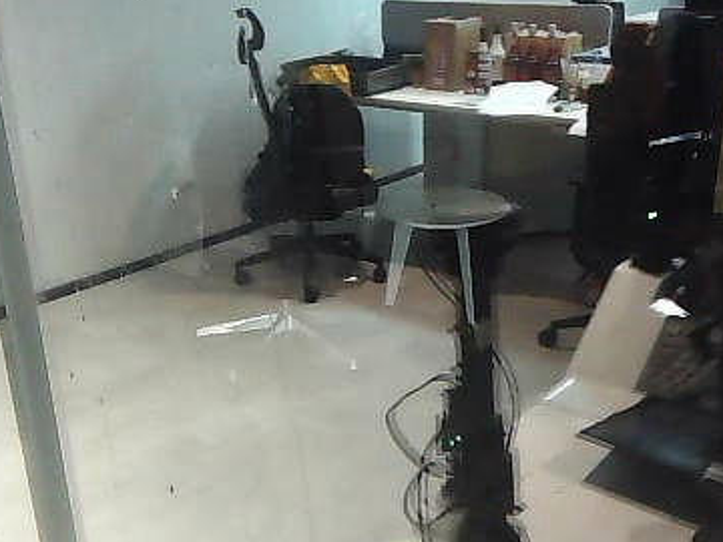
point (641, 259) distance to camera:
153 centimetres
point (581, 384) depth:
143 centimetres
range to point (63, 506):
78 centimetres
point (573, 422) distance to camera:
132 centimetres
